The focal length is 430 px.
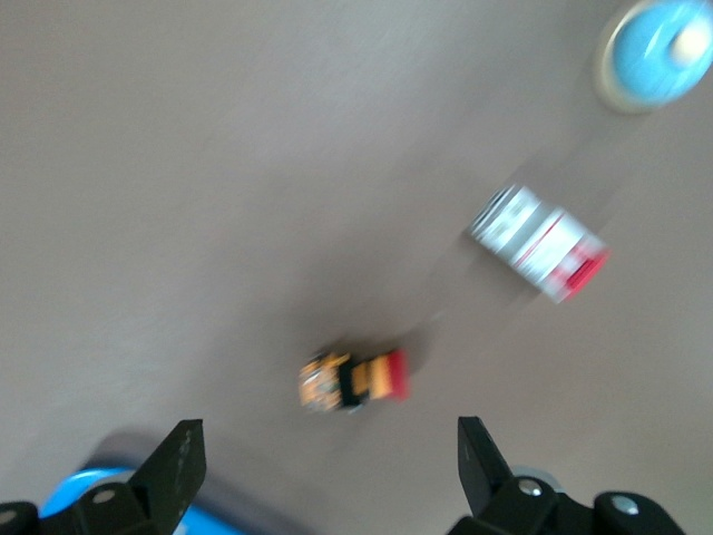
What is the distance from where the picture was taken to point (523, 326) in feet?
1.13

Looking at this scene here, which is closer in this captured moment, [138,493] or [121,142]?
[138,493]

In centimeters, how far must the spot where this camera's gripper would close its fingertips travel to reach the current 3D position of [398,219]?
18.5

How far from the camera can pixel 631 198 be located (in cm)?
31.8

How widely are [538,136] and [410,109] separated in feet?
0.31

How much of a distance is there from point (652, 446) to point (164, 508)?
0.42m

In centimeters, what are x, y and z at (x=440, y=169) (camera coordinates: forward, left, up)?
(30.7, -5.8, 7.1)

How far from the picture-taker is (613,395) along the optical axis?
36.6 centimetres

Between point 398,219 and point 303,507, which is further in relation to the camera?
point 303,507

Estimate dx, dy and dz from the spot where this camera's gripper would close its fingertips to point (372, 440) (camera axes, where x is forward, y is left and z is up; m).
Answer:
(0.206, -0.023, -0.088)

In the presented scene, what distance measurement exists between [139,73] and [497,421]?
1.252ft

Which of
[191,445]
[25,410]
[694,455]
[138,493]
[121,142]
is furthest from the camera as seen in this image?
[694,455]

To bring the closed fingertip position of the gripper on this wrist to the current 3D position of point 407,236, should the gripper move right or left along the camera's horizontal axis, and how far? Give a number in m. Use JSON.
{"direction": "right", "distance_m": 0.047}

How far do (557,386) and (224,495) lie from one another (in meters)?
0.31

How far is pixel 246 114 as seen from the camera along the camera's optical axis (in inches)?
11.54

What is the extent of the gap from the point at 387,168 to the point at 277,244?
0.10m

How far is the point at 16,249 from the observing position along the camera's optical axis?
0.31 meters

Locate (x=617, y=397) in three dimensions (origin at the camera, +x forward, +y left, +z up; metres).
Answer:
(0.366, -0.222, -0.110)

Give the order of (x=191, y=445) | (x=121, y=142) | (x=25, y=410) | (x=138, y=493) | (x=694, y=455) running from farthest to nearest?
(x=694, y=455) → (x=25, y=410) → (x=121, y=142) → (x=191, y=445) → (x=138, y=493)

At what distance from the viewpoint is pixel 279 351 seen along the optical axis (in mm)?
344

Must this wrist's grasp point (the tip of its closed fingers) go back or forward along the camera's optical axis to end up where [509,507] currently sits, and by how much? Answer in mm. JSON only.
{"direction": "back", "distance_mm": 67}

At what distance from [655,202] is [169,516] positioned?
1.181ft

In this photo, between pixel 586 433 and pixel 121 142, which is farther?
pixel 586 433

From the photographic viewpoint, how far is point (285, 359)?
0.35 metres

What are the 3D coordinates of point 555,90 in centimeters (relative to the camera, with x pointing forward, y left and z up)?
(29.5, -13.5, 12.3)

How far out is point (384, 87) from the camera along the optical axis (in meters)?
0.29

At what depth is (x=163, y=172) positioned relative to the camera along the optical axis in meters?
0.30
